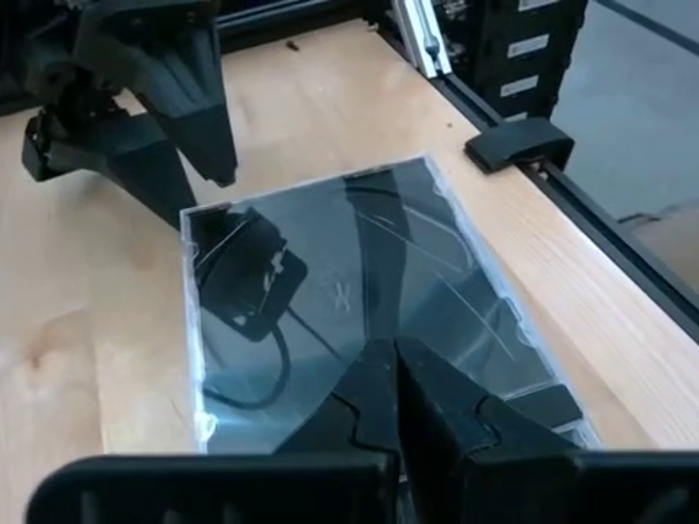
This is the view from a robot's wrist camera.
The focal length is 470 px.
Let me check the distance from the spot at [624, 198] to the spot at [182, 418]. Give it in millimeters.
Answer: About 1388 millimetres apart.
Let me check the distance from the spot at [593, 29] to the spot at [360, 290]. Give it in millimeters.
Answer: It's about 2162 millimetres.
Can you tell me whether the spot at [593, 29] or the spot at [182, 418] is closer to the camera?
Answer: the spot at [182, 418]
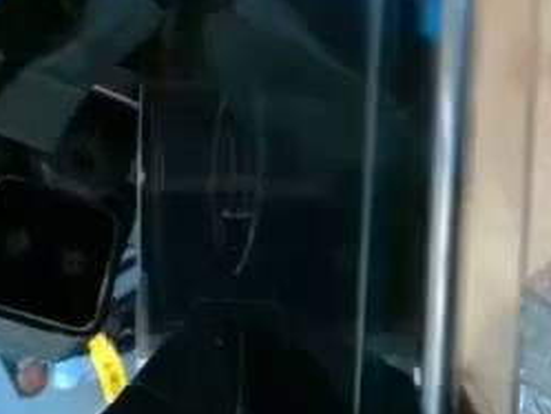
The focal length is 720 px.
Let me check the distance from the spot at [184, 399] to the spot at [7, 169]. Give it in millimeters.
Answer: About 165 millimetres apart.
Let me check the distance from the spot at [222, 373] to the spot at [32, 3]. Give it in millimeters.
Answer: It's about 140 millimetres.
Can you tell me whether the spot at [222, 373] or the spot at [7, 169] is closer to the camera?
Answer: the spot at [222, 373]
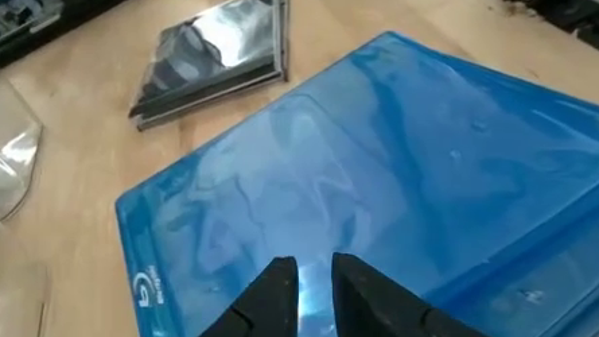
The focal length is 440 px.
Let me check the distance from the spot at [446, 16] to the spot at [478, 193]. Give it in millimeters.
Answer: About 179 millimetres apart.
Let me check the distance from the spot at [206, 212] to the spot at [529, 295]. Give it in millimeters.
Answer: It's about 125 millimetres.
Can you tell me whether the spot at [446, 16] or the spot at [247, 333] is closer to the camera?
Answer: the spot at [247, 333]
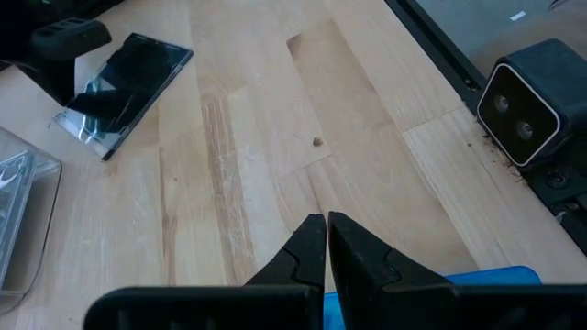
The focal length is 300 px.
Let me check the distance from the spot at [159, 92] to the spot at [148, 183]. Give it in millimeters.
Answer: About 107 millimetres apart.
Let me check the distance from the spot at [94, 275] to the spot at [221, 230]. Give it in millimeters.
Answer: It's about 113 millimetres.
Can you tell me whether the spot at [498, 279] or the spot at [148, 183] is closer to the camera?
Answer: the spot at [498, 279]
